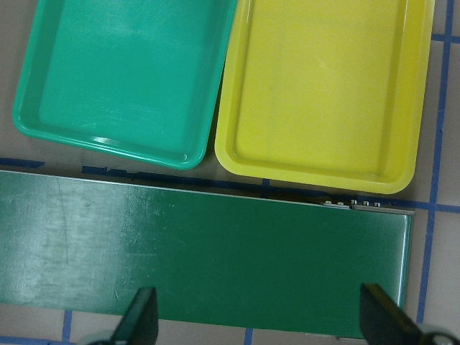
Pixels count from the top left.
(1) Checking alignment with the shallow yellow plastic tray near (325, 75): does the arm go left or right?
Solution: right
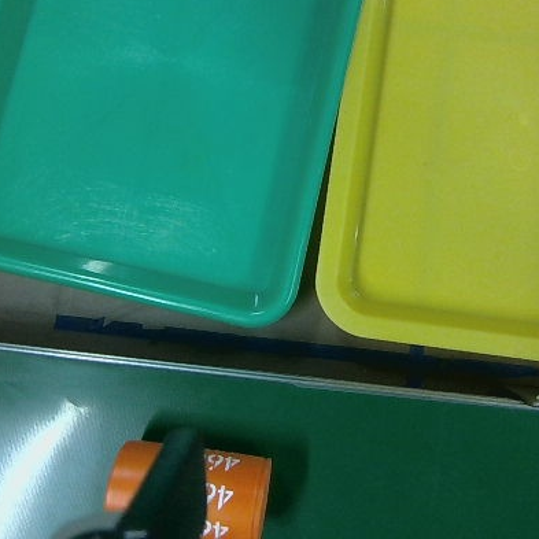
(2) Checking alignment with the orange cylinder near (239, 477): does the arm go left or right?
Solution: left
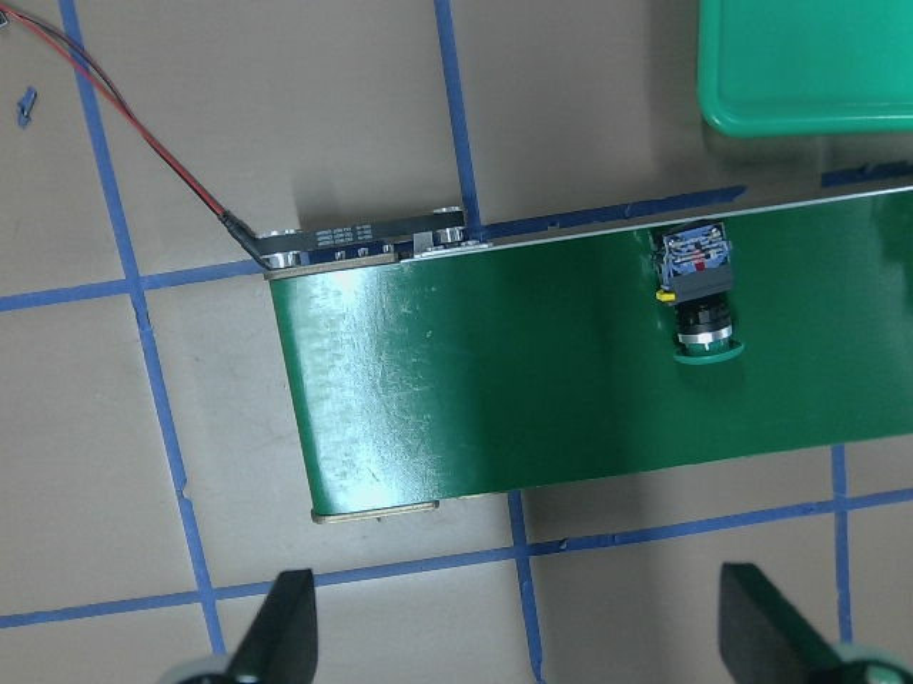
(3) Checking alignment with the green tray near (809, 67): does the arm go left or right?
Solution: right
